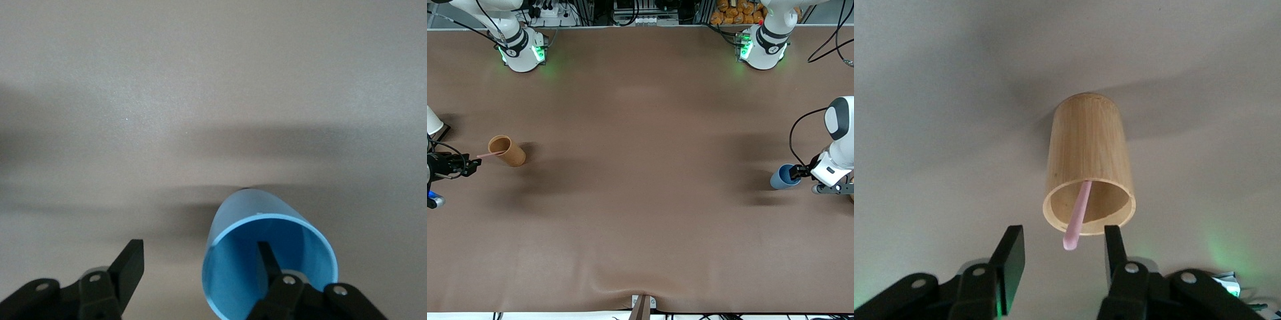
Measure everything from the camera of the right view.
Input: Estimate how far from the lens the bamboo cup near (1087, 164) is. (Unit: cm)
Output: I'd say 26.6 cm.
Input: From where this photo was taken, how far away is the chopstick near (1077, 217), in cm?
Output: 21.3 cm, roughly.
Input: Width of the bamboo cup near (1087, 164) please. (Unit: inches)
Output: roughly 3.1 in
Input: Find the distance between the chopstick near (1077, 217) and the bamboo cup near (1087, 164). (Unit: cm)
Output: 6.1 cm or so.
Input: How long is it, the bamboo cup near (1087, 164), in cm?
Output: Estimated 14.8 cm.
